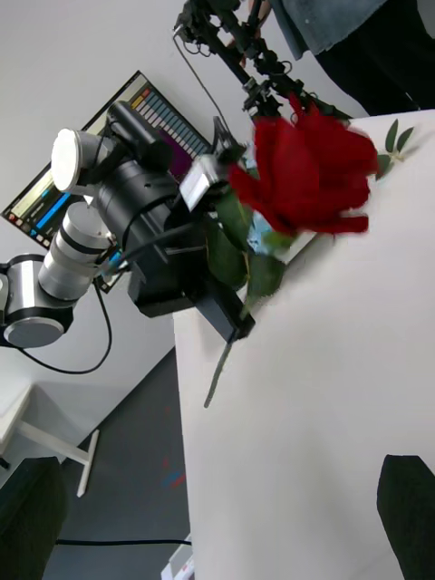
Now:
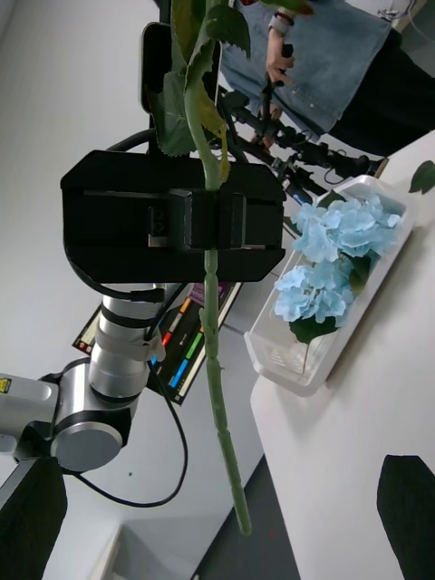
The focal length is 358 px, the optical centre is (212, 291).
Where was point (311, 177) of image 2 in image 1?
[279, 109]
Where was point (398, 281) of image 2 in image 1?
[315, 251]
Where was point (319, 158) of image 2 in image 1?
[291, 95]
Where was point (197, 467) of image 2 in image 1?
[111, 346]
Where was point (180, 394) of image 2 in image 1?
[108, 284]
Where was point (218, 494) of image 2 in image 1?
[127, 371]
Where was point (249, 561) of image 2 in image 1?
[144, 425]
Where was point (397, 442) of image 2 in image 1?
[273, 376]
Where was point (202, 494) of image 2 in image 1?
[113, 369]
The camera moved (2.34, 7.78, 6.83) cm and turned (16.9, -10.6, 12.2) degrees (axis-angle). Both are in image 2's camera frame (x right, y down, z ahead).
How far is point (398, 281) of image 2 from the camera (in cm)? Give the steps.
In image 1: (315, 251)
Lens distortion: small
Corrected for the turn = (315, 251) rotated by (-16.9, 10.6, -12.2) degrees = (392, 328)
Disparity in y = 328 - 281 = 47 px
Pixels from centre = 328 - 291 = 37 px
Depth = (focal length * move down - pixels from centre * move ahead) / disparity = (358 * 7.78 - 37 * 6.83) / 47 = (2785.24 - 252.71) / 47 = 2532.53 / 47 = 53.9 cm
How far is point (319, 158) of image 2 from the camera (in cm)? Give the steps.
In image 1: (291, 95)
Lens distortion: small
Corrected for the turn = (291, 95) rotated by (-16.9, 10.6, -12.2) degrees = (320, 192)
Disparity in y = 192 - 158 = 34 px
Pixels from centre = 192 - 291 = -99 px
Depth = (focal length * move down - pixels from centre * move ahead) / disparity = (358 * 7.78 - (-99) * 6.83) / 34 = (2785.24 - (-676.17)) / 34 = 3461.41 / 34 = 101.8 cm
